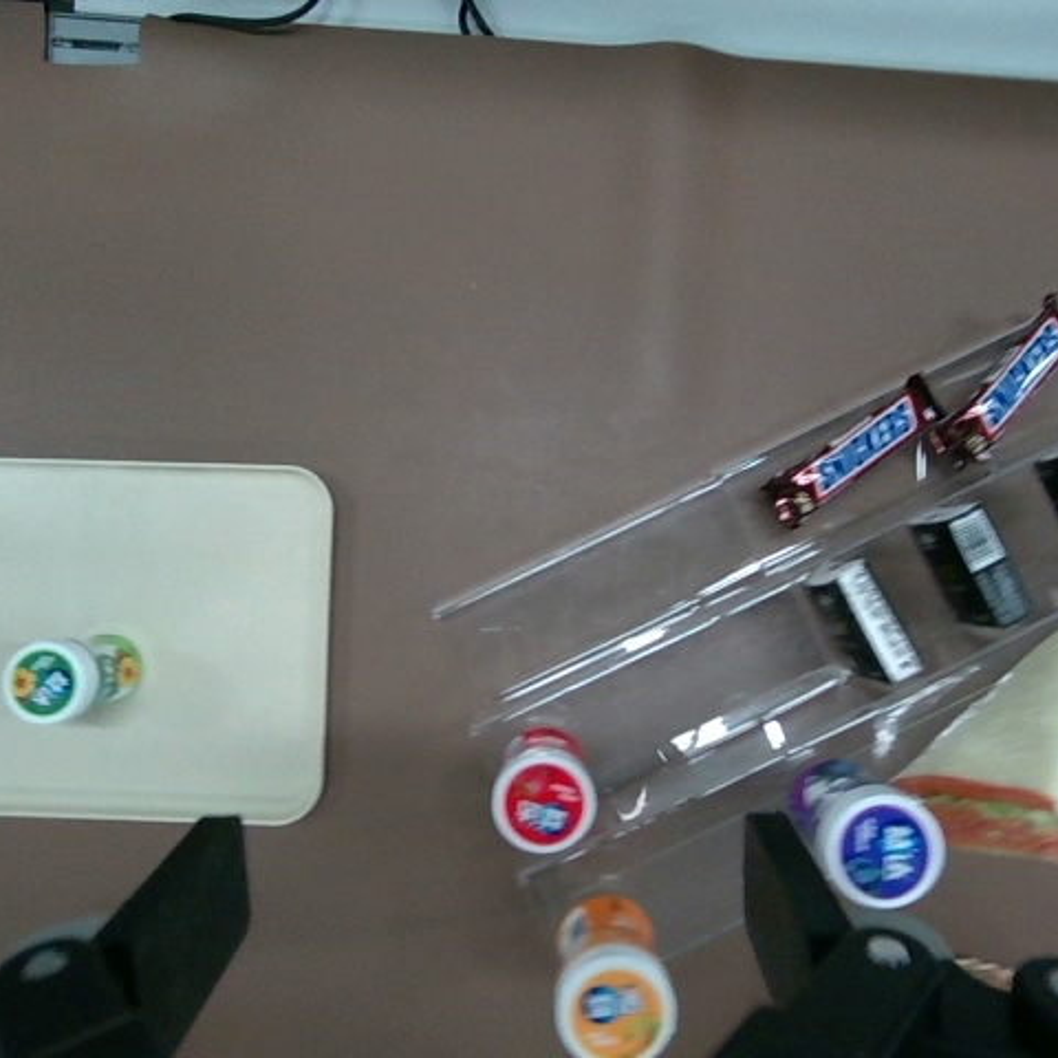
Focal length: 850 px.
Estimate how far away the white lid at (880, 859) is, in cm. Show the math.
Real size ≈ 5.7 cm
Endpoints: (880, 785), (880, 907)
Size in pixels = 907 - 785 = 122 px
Distance = focal length * real size / size in pixels = 850 * 5.7 / 122 = 39.7 cm
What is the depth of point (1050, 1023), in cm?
8.4
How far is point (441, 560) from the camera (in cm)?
64.1
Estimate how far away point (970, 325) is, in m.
0.646
